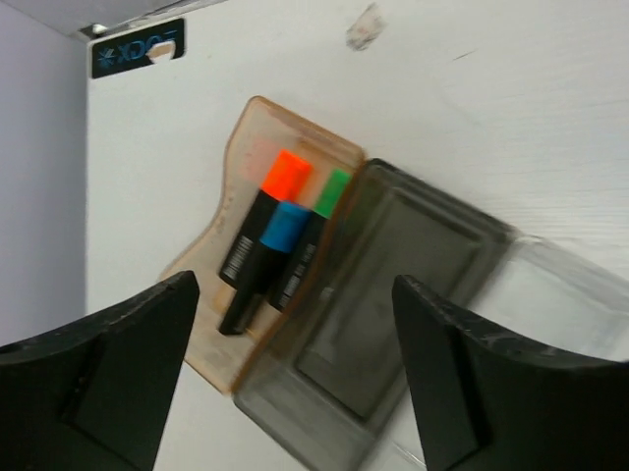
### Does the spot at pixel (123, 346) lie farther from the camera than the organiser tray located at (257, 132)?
Nope

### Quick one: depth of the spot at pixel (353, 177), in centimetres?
That's 19.9 centimetres.

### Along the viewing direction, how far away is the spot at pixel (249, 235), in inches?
About 10.5 inches from the camera.

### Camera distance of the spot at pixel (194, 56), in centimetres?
About 31.8 centimetres from the camera.

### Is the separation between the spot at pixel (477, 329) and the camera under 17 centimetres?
Yep

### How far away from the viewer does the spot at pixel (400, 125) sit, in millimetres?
254 millimetres, roughly.

